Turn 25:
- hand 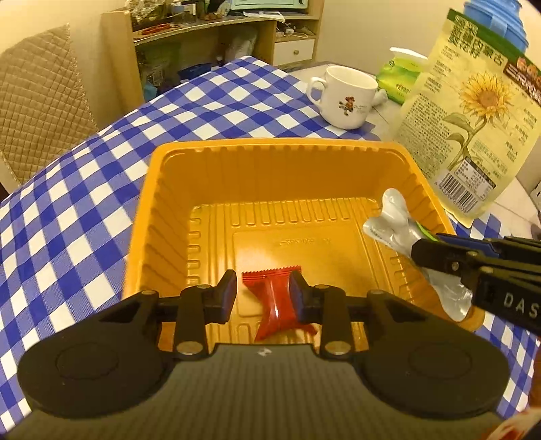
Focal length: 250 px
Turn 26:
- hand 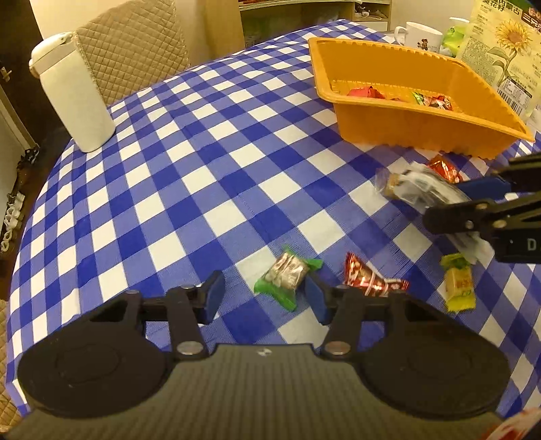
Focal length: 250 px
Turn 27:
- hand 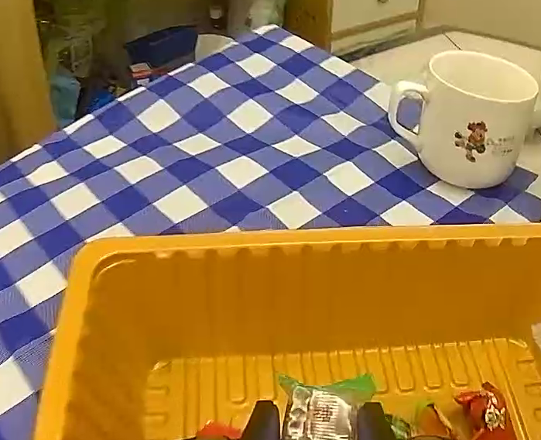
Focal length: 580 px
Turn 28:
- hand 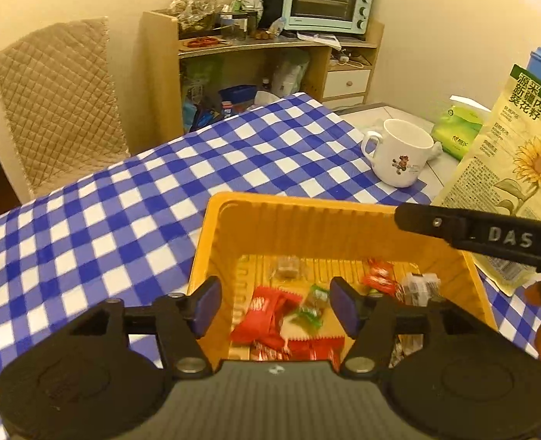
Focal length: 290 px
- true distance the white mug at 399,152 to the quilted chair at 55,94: 39.3 inches.
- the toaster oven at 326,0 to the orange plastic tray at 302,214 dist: 41.8 inches.
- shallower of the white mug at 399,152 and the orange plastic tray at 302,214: The orange plastic tray.
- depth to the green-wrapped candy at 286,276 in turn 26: 6.2 inches.
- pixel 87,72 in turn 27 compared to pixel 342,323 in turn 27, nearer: Pixel 342,323 in turn 27.
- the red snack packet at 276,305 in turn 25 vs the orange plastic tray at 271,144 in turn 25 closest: The red snack packet.
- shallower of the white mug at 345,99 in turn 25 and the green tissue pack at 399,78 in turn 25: The white mug.
